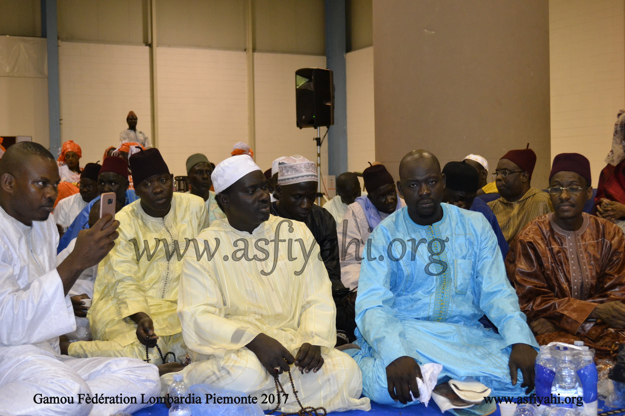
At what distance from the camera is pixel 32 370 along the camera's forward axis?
2311 millimetres

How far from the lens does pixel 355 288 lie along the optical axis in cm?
405

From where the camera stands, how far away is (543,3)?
17.3 feet

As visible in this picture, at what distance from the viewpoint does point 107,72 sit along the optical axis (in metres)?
12.4

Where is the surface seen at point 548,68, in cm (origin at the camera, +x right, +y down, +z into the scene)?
(219, -130, 538)

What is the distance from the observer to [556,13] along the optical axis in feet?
30.9

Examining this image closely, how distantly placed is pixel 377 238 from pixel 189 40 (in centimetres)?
1114

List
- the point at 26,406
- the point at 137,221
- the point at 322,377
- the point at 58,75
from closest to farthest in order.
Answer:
1. the point at 26,406
2. the point at 322,377
3. the point at 137,221
4. the point at 58,75

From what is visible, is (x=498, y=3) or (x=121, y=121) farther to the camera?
(x=121, y=121)

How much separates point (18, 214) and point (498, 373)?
2285mm

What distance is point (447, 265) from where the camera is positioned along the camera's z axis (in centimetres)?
300

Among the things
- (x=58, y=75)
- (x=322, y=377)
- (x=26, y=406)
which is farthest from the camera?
(x=58, y=75)

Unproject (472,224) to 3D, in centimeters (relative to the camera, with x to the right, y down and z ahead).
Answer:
(85, 9, 306)

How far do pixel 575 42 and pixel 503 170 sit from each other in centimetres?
579

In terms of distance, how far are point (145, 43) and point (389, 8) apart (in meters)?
8.62

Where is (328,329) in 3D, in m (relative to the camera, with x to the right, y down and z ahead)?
(0.08, 0.59, 2.80)

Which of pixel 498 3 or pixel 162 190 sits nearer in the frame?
pixel 162 190

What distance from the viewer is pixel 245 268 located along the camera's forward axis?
2914 mm

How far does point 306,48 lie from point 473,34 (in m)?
9.36

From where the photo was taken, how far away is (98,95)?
12.4 meters

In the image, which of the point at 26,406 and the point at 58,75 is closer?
the point at 26,406

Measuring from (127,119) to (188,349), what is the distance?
386 inches

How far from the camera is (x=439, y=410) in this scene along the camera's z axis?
269cm
